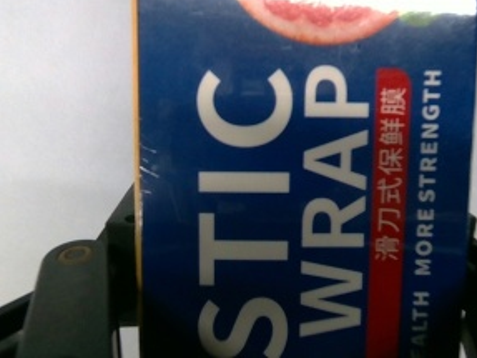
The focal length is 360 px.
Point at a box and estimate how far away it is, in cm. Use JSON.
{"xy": [306, 125], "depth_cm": 6.5}
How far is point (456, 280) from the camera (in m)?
0.067
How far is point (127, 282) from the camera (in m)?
0.078
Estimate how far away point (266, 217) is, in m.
0.067
